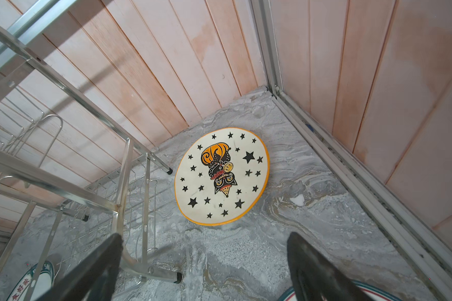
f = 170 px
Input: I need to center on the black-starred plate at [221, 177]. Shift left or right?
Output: right
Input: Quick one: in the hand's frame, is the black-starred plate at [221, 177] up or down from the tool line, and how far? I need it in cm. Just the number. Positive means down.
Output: 14.4
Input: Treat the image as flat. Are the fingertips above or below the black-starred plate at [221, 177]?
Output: below
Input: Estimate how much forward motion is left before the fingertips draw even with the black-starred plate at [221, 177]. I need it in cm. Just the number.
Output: 25.1
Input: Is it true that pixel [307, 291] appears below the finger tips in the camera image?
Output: yes
